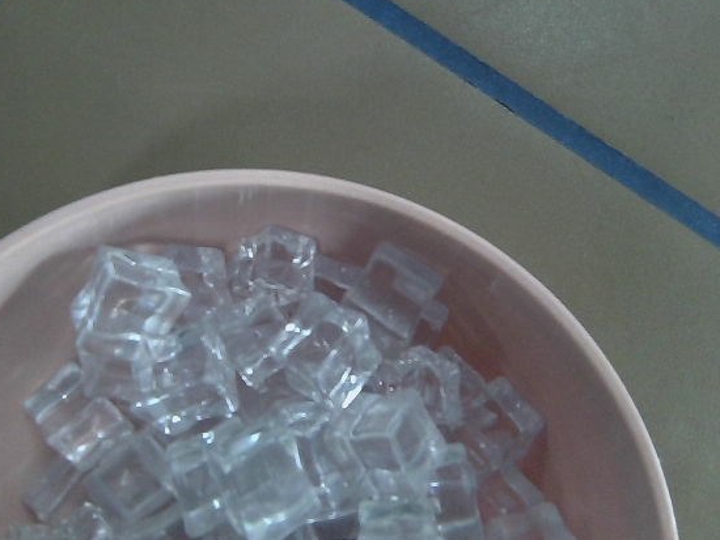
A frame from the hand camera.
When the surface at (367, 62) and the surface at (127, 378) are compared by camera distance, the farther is the surface at (367, 62).
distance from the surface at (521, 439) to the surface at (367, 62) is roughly 14.9 cm
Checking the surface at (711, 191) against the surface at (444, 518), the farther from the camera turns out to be the surface at (711, 191).
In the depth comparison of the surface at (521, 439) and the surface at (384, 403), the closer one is the surface at (384, 403).
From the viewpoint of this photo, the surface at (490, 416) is 19.1 cm away.
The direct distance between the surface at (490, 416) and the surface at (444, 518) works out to 3.5 cm.
